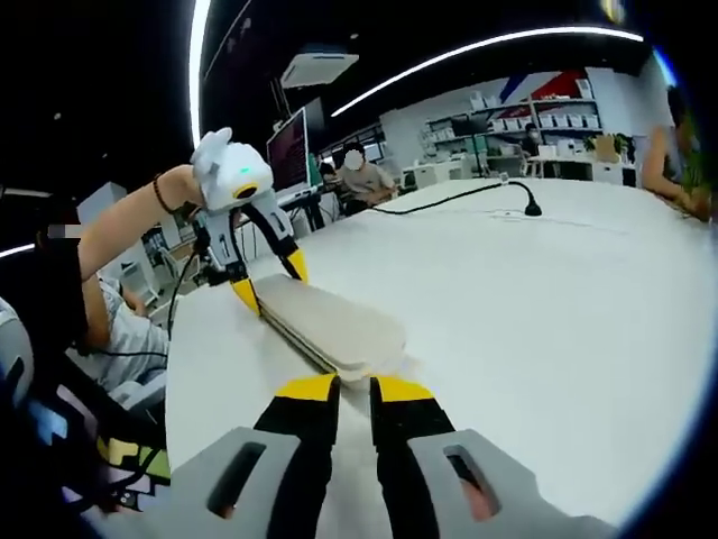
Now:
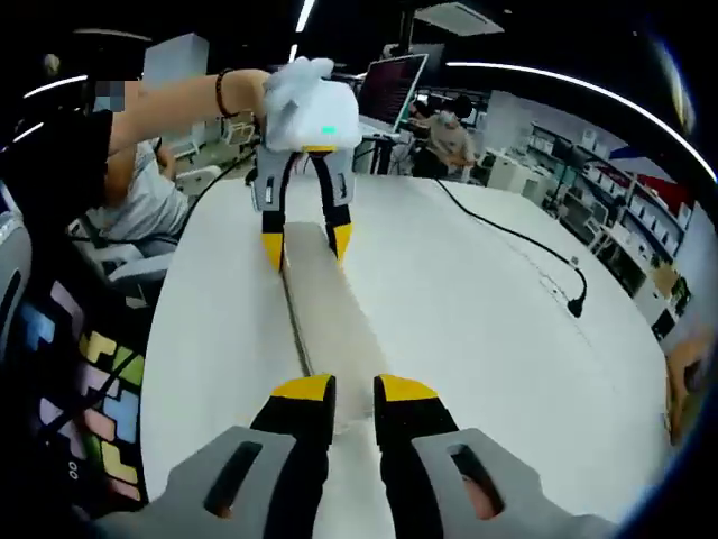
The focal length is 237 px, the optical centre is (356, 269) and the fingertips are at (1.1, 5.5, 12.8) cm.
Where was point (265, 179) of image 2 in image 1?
[217, 237]
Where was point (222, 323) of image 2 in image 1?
[229, 375]
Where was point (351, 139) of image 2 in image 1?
[266, 175]
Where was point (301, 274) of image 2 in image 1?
[279, 303]
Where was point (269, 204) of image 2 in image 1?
[228, 257]
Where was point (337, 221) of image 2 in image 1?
[287, 252]
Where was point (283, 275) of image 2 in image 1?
[265, 318]
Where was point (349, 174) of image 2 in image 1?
[280, 213]
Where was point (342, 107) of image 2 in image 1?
[248, 152]
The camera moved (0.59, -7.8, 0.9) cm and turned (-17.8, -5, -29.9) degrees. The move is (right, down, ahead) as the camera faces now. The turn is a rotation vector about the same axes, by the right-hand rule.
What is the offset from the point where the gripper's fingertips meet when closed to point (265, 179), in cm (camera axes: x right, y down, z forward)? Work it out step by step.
Same point in image 1: (217, 237)
Lens distortion: large, but it mostly cancels out here
Corrected for the turn = (217, 237) rotated by (17.8, 5, 29.9) degrees = (282, 93)
Shift in y = 93 - 179 = -86 px
Pixels from centre = 93 - 269 = -176 px
Depth = (focal length × move down - pixels from centre × move ahead) / shift = (237 × (-7.8) - (-176) × 0.9) / (-86) = (-1848.6 - (-158.4)) / (-86) = -1690.2 / (-86) = 19.7 cm
Right of the camera ≈ -8.4 cm
Down from the camera ≈ -8.4 cm
Offset = (right, down, depth) - fingertips = (-8.4, -8.4, 19.7) - (1.1, 5.5, 12.8) = (-9.5, -13.9, 6.9) cm
Between the fingers? no
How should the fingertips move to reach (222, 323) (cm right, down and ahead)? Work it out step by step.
Same point in image 1: (229, 375)
Lens distortion: large, but it mostly cancels out here
Corrected for the turn = (229, 375) rotated by (17.8, 5, 29.9) degrees = (244, 232)
Shift in y = 232 - 323 = -91 px
Pixels from centre = 232 - 269 = -37 px
Depth = (focal length × move down - pixels from centre × move ahead) / shift = (237 × (-7.8) - (-37) × 0.9) / (-91) = (-1848.6 - (-33.3)) / (-91) = -1815.3 / (-91) = 19.9 cm
Right of the camera ≈ -12.9 cm
Down from the camera ≈ 5.3 cm
Offset = (right, down, depth) - fingertips = (-12.9, 5.3, 19.9) - (1.1, 5.5, 12.8) = (-14.0, -0.2, 7.1) cm
Between the fingers? no
